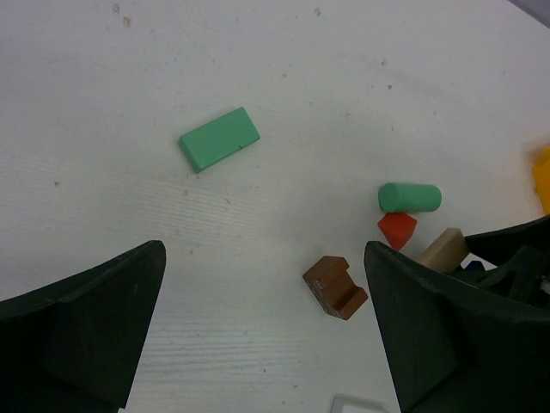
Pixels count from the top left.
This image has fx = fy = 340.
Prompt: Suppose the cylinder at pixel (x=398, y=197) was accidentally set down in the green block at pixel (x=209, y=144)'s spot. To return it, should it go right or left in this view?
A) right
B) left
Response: A)

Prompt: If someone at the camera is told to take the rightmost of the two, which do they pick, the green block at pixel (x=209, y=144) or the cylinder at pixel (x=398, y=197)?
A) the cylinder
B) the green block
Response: A)

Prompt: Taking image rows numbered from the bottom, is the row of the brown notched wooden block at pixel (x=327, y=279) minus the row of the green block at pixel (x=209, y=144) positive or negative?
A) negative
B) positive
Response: A)

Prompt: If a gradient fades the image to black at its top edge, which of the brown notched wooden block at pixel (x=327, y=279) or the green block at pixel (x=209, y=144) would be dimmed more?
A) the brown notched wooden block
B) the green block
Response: B)

